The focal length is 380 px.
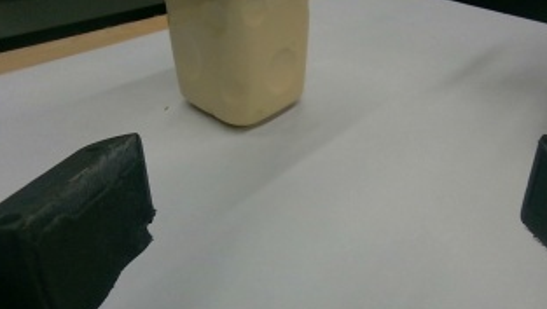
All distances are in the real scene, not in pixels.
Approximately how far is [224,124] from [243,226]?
0.105m

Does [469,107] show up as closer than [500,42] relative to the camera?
Yes

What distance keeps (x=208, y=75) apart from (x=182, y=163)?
6.4 centimetres

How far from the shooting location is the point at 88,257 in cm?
7.0

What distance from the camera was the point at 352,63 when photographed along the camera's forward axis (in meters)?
0.392

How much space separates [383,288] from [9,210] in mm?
166

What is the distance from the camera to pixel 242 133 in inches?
11.40

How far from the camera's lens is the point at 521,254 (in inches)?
7.87

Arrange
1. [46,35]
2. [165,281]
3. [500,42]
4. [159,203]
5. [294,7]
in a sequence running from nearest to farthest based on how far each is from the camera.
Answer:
[165,281], [159,203], [294,7], [500,42], [46,35]

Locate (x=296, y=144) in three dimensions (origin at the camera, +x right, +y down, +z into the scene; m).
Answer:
(0.017, -0.008, 0.281)

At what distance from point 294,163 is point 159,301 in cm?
12.3

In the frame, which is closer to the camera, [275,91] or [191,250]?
[191,250]

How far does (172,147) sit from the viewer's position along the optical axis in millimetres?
276

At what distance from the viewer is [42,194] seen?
0.216ft

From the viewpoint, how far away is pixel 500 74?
1.250 feet

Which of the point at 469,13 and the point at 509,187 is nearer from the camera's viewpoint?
the point at 509,187

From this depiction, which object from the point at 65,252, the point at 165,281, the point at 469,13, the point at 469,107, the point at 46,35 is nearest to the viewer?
the point at 65,252

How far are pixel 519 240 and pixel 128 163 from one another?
22.1cm

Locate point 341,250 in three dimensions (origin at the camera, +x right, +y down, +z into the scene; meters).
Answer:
(0.037, 0.052, 0.203)

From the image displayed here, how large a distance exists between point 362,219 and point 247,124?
0.114 m

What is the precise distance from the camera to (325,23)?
0.484 metres

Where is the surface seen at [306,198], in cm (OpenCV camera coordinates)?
(2.1, 2.7, 23.6)

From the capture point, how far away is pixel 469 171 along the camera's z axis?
0.257m
